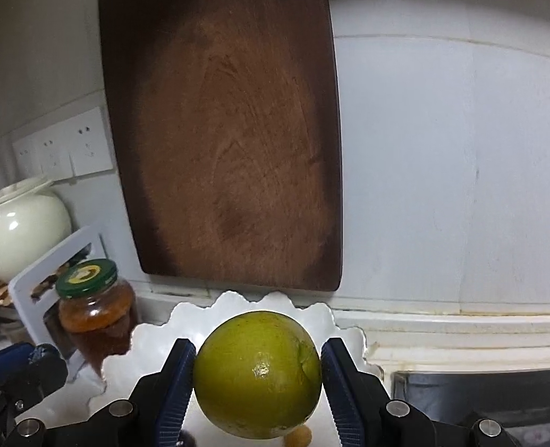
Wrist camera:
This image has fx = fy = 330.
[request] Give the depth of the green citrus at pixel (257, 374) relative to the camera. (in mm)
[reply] 95 mm
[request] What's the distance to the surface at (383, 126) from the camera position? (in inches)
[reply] 12.0 in
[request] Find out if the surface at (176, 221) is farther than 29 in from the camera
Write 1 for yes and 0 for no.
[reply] 0
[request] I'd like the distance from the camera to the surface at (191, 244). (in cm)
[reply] 38.3 cm
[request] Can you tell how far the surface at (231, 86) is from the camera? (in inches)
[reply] 11.9 in
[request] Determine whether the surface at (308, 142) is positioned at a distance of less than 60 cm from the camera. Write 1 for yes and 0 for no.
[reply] 1
